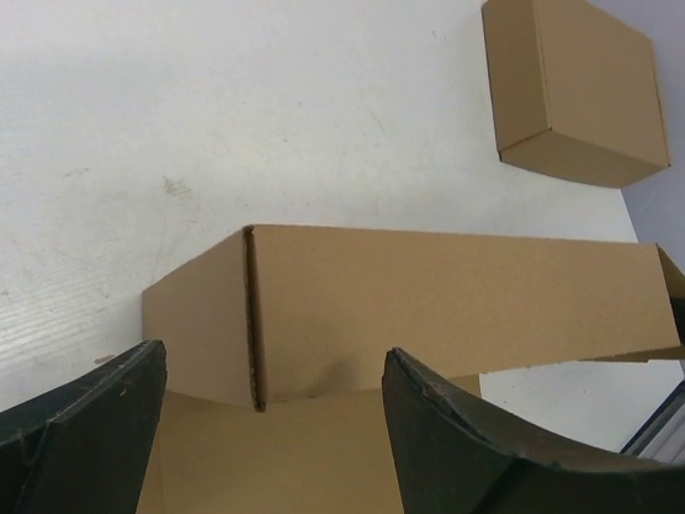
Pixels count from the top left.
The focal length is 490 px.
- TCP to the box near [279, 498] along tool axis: 3 cm
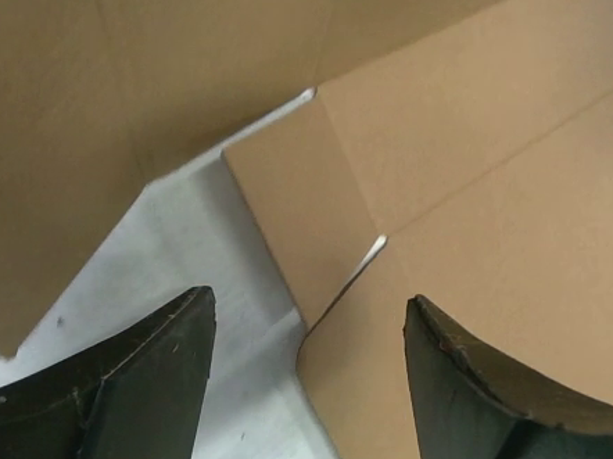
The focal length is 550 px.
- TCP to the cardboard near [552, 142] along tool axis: 11 cm
